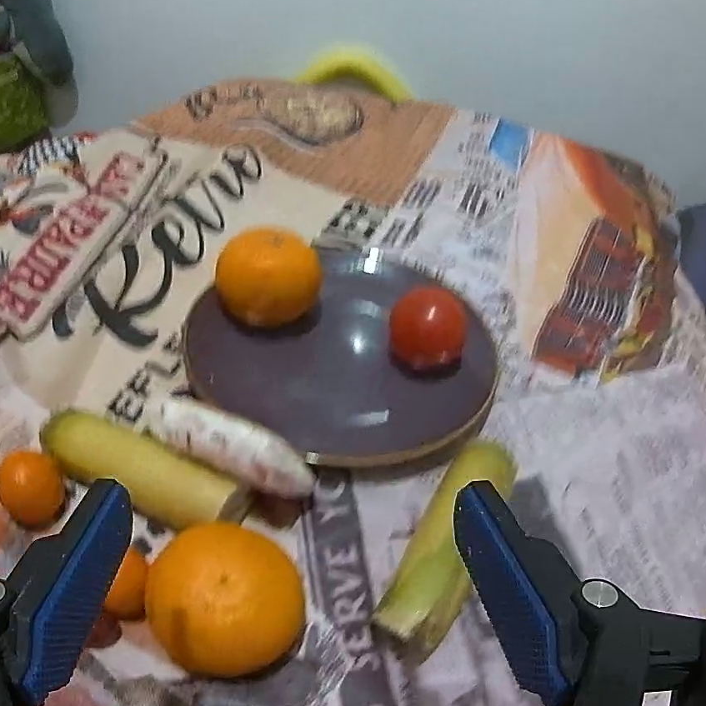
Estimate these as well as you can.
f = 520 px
In image pixels, stepping by dx = x of the orange at 223,592 minus x of the red tomato at 428,324 moves you which way, left or right?
left

To bring the camera into contact with one of the orange at 223,592 or the red tomato at 428,324, which needs less travel?
the orange

If this scene were split into depth-ordered layers for compositing, would the layer for the red tomato at 428,324 sit above the layer for the orange at 223,592?
no

If a cloth is pulled across the picture starting from the left edge, which gets covered first: the orange at 223,592 or the red tomato at 428,324?
the orange

